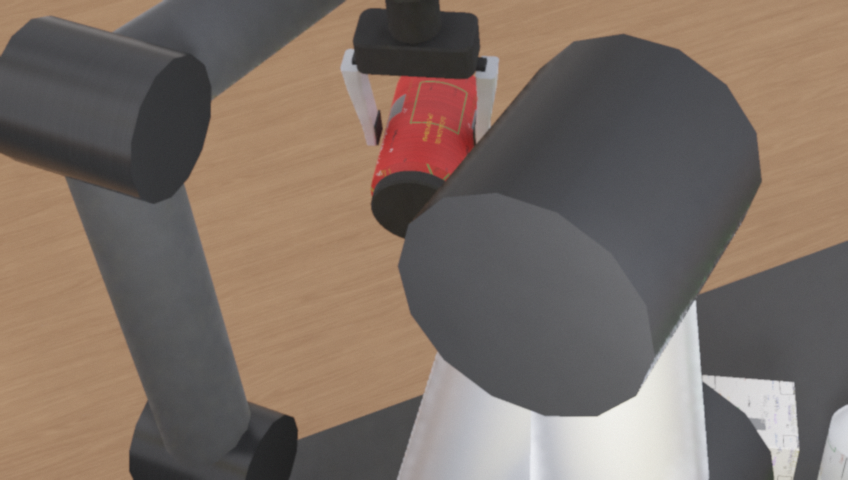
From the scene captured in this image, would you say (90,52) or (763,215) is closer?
(90,52)

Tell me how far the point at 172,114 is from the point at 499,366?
34.3cm

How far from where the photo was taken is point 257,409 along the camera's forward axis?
4.030 feet

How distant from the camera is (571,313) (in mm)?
633

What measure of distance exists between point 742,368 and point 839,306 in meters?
0.127

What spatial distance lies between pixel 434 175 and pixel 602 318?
0.813 m

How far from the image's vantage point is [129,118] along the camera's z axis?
0.908 meters

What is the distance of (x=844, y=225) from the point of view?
256.7 cm

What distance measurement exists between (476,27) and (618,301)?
2.628 ft

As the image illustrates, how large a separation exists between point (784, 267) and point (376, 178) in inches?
15.78

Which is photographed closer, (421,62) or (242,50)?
(242,50)

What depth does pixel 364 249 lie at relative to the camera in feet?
8.284

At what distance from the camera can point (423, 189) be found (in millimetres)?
1431

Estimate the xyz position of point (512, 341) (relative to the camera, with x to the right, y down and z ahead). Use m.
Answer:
(0.035, 0.040, 0.659)

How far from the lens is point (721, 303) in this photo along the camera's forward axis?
1.525 m

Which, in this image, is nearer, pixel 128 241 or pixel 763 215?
pixel 128 241

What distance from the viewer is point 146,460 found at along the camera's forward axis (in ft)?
4.005

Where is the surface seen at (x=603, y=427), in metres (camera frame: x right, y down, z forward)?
(0.075, 0.078, 0.695)

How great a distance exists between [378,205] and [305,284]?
3.357 feet

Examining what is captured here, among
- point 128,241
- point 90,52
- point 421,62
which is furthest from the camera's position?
point 421,62

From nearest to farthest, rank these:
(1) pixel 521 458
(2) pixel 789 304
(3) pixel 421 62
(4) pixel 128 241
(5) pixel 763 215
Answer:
(1) pixel 521 458, (4) pixel 128 241, (3) pixel 421 62, (2) pixel 789 304, (5) pixel 763 215

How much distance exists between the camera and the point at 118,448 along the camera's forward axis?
2.222 metres

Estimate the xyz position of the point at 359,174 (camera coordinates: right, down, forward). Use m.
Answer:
(-0.103, -0.104, 2.662)
